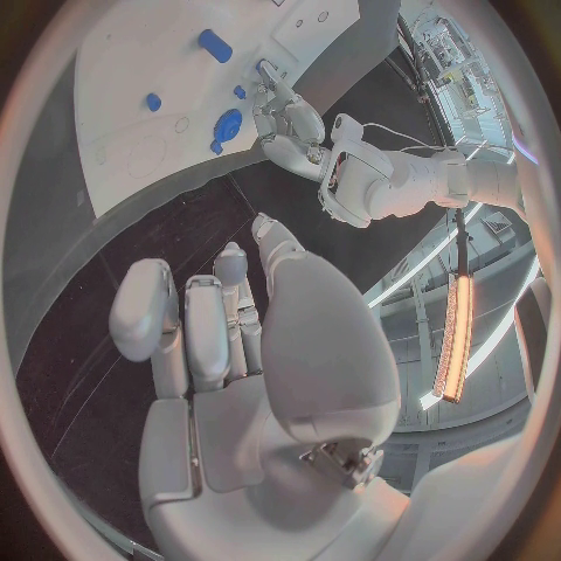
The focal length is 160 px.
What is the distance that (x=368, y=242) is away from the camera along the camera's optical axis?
40.46 inches

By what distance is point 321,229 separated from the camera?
1050mm

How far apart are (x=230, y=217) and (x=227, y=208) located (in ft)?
0.189

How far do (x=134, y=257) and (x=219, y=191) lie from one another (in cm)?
59.5

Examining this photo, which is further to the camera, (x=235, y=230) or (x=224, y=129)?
(x=235, y=230)

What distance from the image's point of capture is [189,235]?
2.449 feet

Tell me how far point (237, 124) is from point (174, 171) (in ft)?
0.450

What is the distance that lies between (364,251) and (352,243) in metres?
0.114

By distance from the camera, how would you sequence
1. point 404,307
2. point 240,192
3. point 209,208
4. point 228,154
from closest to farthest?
point 228,154, point 209,208, point 240,192, point 404,307

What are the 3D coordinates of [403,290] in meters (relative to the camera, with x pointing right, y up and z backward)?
(2.263, -0.144, -2.221)

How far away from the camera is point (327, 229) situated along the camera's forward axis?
1.042m

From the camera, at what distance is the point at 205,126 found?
0.203 metres

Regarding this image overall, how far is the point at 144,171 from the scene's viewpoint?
16.7cm

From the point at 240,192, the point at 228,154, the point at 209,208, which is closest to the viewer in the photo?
the point at 228,154

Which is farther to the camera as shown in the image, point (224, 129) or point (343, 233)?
point (343, 233)

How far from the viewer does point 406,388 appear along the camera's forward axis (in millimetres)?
1730

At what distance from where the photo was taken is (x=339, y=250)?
42.99 inches

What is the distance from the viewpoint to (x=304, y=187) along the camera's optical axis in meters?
0.948

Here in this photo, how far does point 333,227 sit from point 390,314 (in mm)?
2313

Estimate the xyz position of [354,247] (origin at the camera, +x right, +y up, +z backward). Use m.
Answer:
(0.584, 0.195, -1.060)

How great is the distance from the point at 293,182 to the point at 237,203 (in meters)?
0.387

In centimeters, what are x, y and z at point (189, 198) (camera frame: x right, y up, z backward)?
(-48.9, 37.7, -77.7)

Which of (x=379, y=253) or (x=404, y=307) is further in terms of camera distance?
(x=404, y=307)
